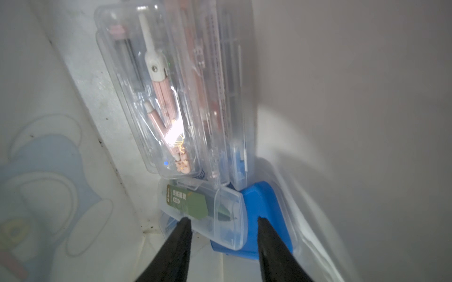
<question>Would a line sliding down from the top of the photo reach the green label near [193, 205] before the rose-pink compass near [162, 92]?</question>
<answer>No.</answer>
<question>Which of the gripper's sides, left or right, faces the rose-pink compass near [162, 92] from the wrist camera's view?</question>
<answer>Left.</answer>
